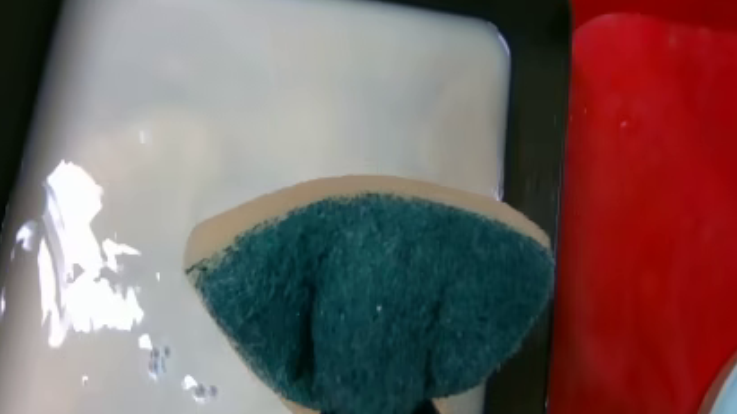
depth at pixel <203, 131> (millimetres)	214
Distance (pixel <11, 246>, pixel <391, 8>) (millimetres)	162
nearer the camera, pixel <11, 246> or pixel <459, 257>	pixel <459, 257>
distance camera to pixel <716, 138> (millimetres)	228
pixel <696, 409> camera distance (millimetres)	207
pixel <391, 8> distance from lens (millimetres)	229
3D distance between pixel <696, 409> and pixel <716, 138> (millimetres)	105
straight-line distance pixel <459, 257> to pixel <85, 74> (millimetres)	183
